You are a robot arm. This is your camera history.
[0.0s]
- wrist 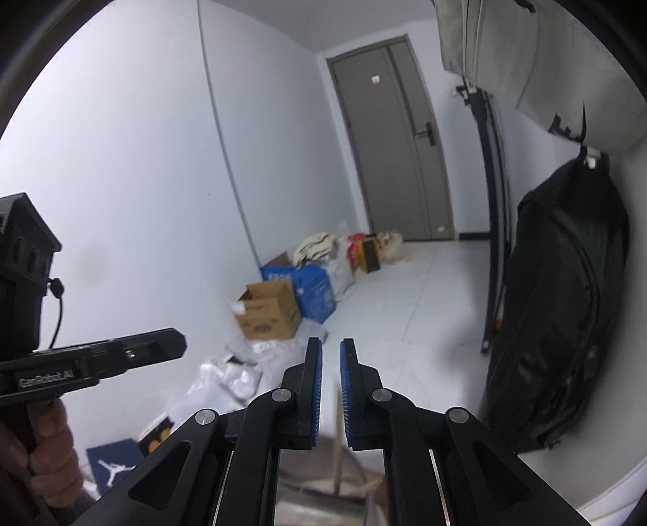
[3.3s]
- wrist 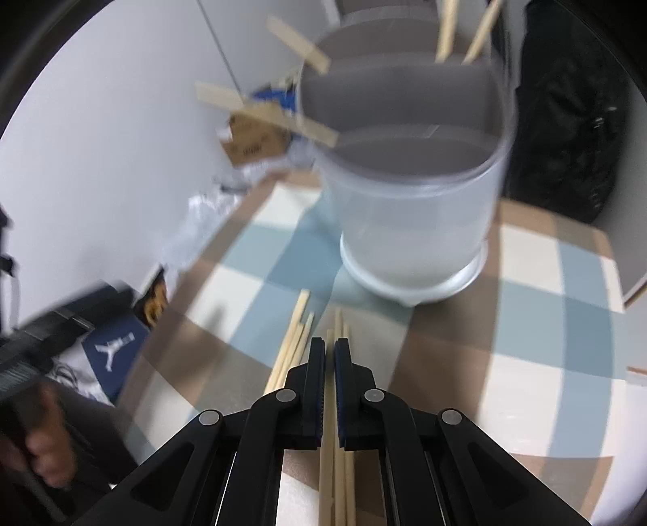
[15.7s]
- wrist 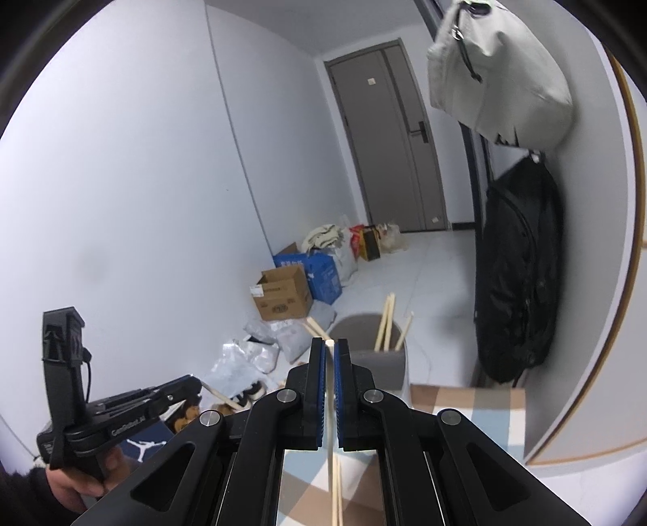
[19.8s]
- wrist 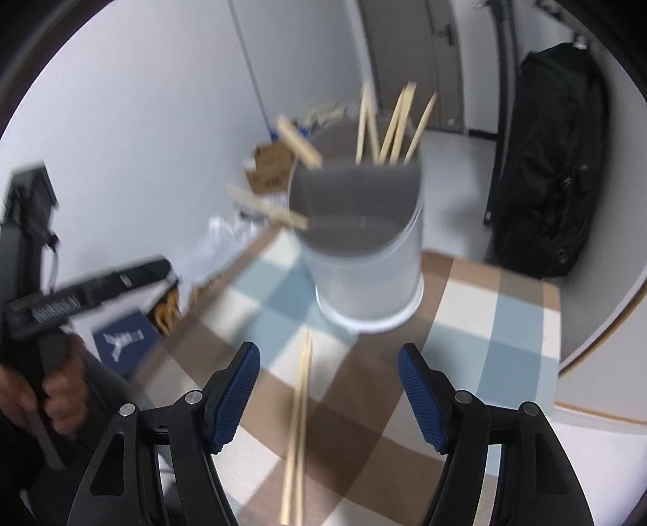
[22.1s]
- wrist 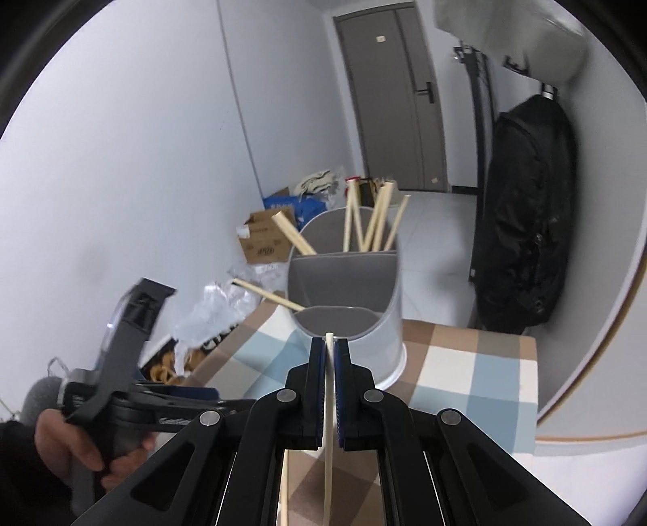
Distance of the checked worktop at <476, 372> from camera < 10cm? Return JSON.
{"value": false}
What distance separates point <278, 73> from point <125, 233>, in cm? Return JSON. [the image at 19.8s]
{"value_cm": 117.3}
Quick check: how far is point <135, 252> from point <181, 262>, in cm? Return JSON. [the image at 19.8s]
{"value_cm": 21.0}
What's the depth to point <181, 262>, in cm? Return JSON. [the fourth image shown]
{"value_cm": 89.2}
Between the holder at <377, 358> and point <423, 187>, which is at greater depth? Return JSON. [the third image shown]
{"value": "point <423, 187>"}
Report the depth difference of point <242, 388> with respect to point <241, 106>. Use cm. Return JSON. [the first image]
{"value_cm": -17.0}
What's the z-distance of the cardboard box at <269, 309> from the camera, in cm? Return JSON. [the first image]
{"value_cm": 106.3}
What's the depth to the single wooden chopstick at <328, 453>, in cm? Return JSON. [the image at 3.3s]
{"value_cm": 12.2}
